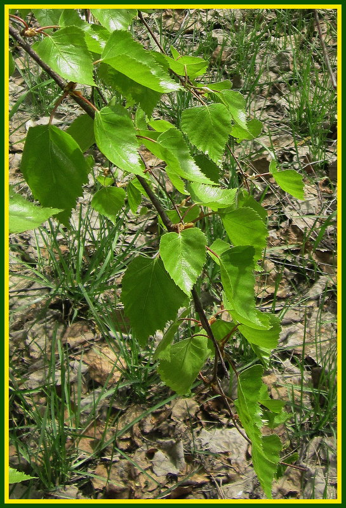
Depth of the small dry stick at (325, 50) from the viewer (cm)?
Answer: Maybe 95.4 cm.
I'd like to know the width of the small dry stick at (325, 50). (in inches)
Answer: Probably around 0.2 in.
